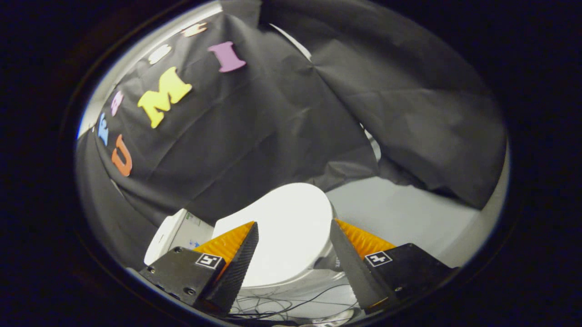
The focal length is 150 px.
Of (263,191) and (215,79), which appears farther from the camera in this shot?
(263,191)

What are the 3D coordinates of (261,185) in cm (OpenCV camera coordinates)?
(-25.3, 17.2, 106.5)

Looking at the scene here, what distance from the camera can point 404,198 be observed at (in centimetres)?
56.9

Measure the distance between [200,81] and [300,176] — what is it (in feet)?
3.480

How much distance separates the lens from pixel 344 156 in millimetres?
963

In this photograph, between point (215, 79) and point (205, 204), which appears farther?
point (205, 204)

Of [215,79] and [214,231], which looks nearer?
[214,231]

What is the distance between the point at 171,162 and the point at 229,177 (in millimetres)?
468

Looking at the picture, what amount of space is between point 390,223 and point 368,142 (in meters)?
0.562

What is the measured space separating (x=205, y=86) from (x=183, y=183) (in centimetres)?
78.3

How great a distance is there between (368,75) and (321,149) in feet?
2.156

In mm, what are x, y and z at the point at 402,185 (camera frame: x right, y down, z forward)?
(594, 131, 647)

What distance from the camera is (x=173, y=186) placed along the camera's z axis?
0.802 metres

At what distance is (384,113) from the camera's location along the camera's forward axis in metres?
0.491

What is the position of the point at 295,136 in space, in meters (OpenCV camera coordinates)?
(0.004, -0.223, 0.952)

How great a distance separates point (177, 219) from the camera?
0.396 m

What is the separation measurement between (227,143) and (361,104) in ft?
2.642

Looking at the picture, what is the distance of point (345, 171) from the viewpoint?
98.5 cm

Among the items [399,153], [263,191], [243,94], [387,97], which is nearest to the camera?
[387,97]

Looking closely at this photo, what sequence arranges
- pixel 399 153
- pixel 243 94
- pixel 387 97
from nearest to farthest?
1. pixel 387 97
2. pixel 399 153
3. pixel 243 94

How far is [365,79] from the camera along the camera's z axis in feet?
1.459

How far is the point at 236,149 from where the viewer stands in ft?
2.910

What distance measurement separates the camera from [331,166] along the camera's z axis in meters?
1.042
